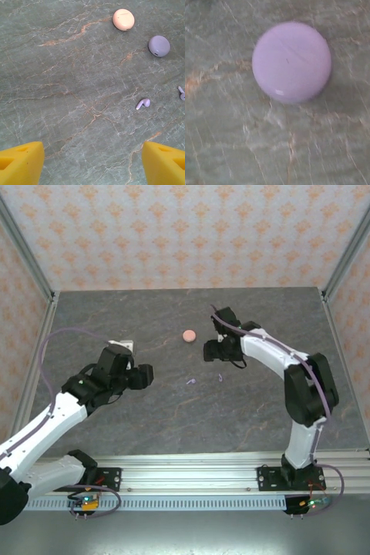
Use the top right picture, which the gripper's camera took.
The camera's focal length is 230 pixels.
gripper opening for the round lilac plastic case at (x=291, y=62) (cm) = 4.8
